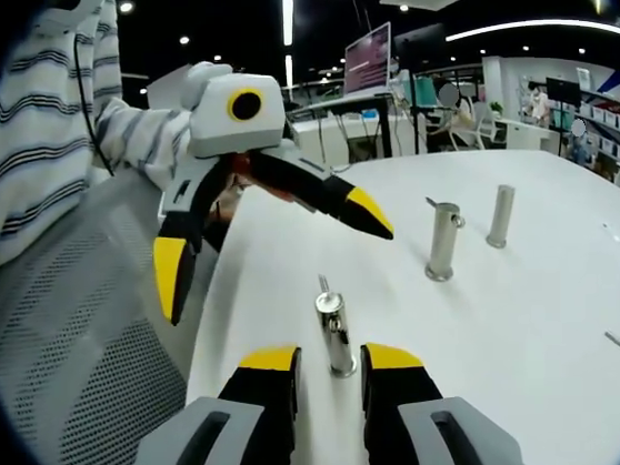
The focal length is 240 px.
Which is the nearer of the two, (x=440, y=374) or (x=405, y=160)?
(x=440, y=374)

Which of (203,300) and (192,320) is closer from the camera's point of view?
(192,320)

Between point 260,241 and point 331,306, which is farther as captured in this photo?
point 260,241

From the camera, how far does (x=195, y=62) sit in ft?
10.187

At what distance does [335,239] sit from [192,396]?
21.4 centimetres

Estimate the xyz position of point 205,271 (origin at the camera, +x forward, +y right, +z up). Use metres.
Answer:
(0.261, -0.126, -0.045)

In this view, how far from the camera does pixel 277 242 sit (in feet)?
0.939

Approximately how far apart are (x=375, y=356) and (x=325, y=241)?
0.614ft

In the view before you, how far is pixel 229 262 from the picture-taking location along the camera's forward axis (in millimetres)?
267

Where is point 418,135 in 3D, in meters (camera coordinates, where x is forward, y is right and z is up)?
(1.777, 0.920, 0.848)

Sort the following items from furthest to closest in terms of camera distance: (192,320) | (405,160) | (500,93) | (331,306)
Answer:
1. (500,93)
2. (405,160)
3. (192,320)
4. (331,306)

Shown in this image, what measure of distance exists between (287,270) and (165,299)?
14.5cm

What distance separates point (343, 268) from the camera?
0.220 m

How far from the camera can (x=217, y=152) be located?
0.167 metres

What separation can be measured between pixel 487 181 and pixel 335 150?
1.674 metres

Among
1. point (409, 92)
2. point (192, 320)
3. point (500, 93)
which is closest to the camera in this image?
point (192, 320)

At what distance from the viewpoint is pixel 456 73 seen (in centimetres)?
401.6

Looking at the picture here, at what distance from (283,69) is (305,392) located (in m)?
5.877

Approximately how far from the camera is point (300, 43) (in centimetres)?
362.0

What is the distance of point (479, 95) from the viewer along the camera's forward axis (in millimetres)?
3940

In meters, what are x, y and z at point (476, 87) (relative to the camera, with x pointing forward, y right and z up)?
(3.892, 3.955, 3.649)

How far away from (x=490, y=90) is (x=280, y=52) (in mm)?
4776

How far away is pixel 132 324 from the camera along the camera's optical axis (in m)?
0.154
